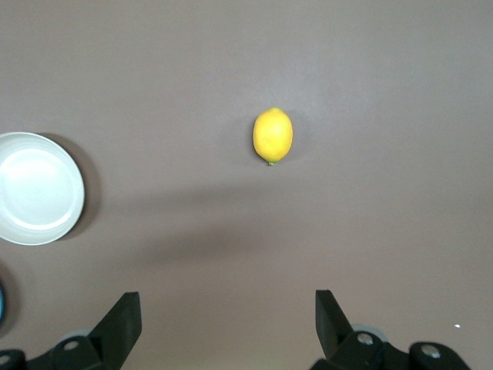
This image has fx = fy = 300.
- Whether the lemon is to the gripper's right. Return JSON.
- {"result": true}
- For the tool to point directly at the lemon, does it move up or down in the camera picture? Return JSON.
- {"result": "up"}
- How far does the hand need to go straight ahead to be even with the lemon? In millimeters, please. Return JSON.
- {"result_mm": 310}
